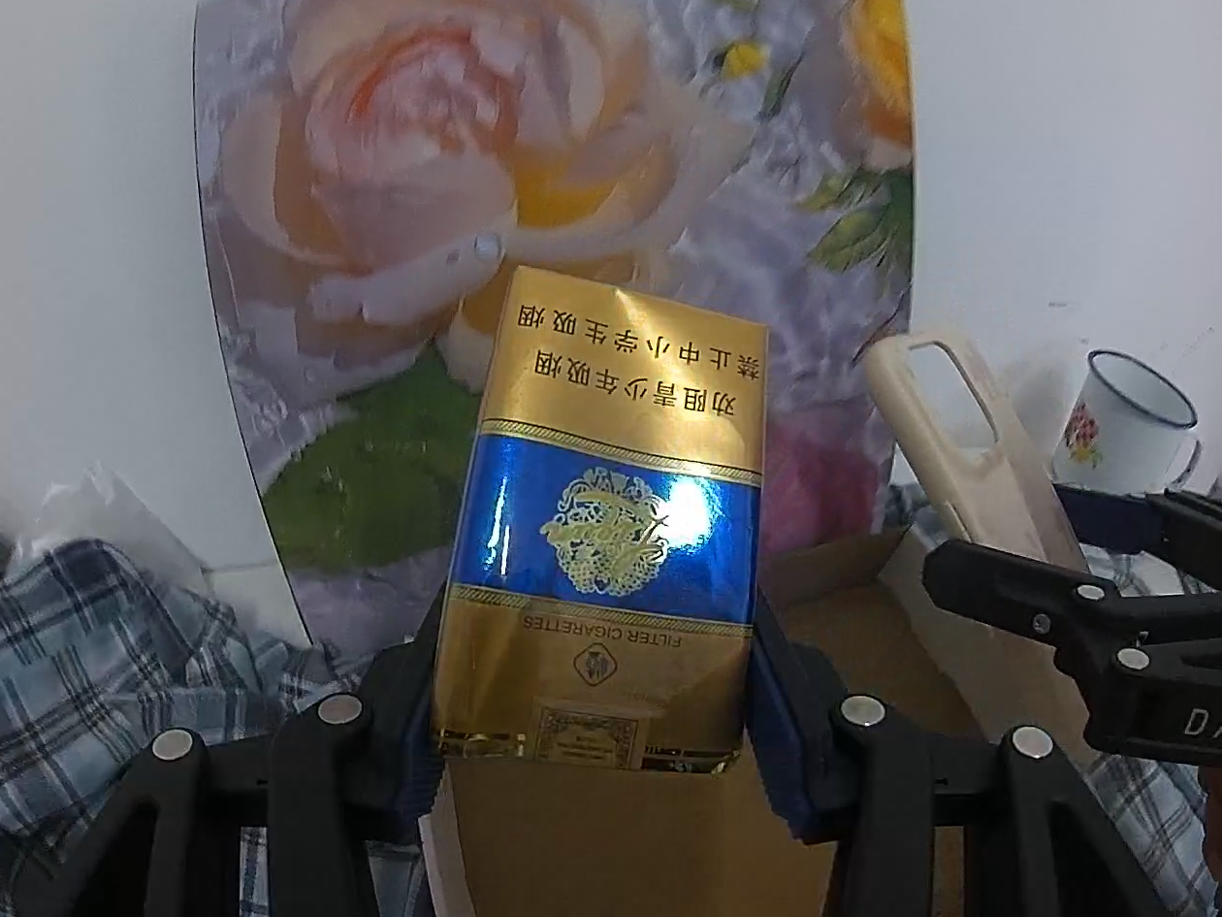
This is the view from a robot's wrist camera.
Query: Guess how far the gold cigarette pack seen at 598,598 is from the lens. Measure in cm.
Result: ~8.9 cm
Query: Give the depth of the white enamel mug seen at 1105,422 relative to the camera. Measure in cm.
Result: ~30.5 cm
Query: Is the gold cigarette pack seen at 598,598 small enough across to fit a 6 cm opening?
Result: Yep
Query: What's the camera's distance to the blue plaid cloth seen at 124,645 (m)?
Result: ~0.194 m
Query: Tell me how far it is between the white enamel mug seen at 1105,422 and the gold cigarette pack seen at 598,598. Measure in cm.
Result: ~41.4 cm
